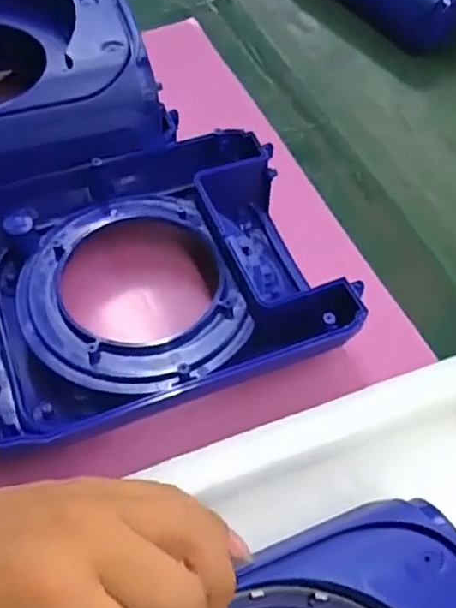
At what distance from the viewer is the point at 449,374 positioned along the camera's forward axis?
35.6 centimetres

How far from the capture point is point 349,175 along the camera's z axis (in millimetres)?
515

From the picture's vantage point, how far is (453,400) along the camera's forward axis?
1.171ft

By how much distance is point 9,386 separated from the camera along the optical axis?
38.5 cm

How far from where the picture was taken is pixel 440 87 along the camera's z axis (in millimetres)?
646

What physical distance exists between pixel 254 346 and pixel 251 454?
0.220 feet

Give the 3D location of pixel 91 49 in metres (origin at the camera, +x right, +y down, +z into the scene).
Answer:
(-0.086, -0.161, 0.409)

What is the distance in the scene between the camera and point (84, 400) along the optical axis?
1.169 feet

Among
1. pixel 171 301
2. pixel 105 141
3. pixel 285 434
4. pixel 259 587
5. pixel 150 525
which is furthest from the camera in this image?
pixel 171 301

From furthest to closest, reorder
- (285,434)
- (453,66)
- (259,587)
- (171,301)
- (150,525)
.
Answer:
(453,66), (171,301), (285,434), (259,587), (150,525)

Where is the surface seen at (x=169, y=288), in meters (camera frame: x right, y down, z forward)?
(-0.042, -0.011, 0.467)

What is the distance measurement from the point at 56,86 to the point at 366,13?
0.385 meters

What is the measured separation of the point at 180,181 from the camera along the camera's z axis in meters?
0.450

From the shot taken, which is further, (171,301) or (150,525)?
(171,301)

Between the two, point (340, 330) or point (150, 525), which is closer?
point (150, 525)

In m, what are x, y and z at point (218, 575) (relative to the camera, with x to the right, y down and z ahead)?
(-0.004, 0.107, 0.257)

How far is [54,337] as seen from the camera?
0.369 m

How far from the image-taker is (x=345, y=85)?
22.94 inches

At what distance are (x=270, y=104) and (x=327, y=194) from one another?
99 mm

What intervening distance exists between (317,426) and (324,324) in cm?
5.5

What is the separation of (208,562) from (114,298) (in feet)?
0.822

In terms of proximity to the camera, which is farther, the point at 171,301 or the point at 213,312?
the point at 171,301

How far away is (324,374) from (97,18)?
27.9cm
